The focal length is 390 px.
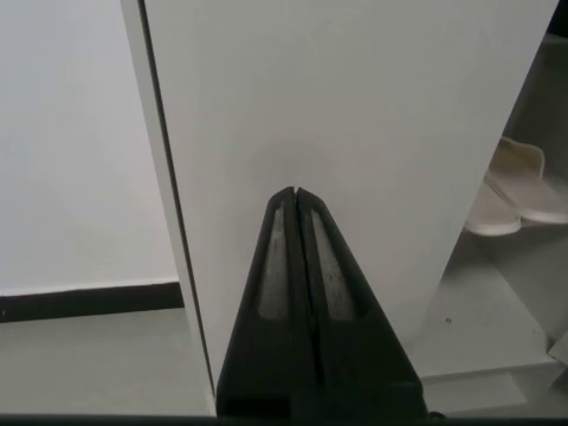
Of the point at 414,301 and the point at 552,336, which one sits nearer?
the point at 414,301

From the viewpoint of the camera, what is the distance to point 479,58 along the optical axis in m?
0.234

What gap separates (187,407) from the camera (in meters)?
0.583

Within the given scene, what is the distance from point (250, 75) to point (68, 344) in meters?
0.635

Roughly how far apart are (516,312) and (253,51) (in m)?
0.562

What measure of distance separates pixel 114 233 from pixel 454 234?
0.489 meters

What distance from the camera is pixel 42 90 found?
451mm

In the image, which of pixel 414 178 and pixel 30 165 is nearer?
pixel 414 178

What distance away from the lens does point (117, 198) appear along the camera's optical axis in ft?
1.830

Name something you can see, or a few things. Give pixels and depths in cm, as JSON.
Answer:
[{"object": "white slippers", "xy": [514, 195], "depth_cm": 43.9}]

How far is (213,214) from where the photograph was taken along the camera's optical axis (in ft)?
0.875

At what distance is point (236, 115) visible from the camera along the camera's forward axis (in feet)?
0.751

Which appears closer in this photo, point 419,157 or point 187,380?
point 419,157

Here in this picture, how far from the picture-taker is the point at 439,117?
0.833ft

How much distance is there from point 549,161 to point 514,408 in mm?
373

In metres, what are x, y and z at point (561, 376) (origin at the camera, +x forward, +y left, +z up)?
(0.658, -0.456, -0.270)

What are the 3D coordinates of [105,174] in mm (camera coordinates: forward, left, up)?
(532, 250, 54)

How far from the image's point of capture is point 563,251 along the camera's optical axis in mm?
512
